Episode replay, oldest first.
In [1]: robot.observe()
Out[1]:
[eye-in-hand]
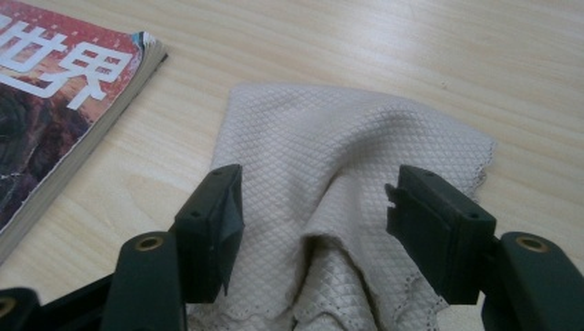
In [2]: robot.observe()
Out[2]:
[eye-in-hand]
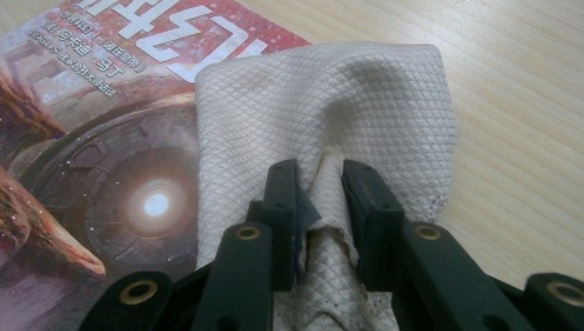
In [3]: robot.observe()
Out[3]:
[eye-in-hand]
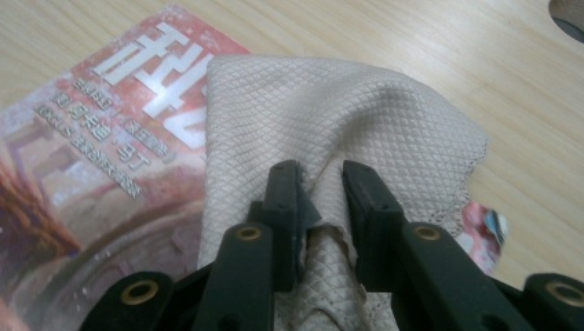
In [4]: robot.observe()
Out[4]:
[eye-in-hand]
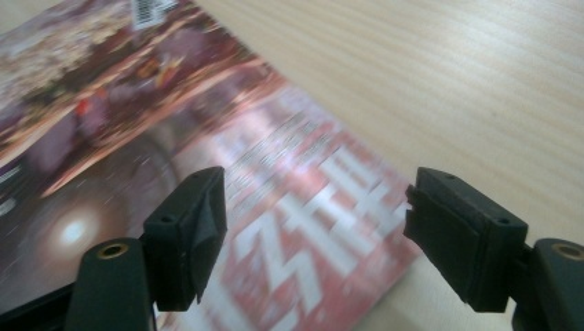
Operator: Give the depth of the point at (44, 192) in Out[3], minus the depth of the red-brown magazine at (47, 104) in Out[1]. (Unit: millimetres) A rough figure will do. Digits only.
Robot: -39
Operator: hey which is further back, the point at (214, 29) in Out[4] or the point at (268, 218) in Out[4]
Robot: point at (214, 29) in Out[4]
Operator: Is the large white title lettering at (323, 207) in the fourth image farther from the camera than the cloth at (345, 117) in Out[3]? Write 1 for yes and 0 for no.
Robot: 1
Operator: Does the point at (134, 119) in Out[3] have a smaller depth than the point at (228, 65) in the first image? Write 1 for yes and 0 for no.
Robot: 1
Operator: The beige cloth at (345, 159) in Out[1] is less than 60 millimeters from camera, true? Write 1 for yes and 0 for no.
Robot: 0
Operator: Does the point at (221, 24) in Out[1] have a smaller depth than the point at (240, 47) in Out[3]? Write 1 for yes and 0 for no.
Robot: 0
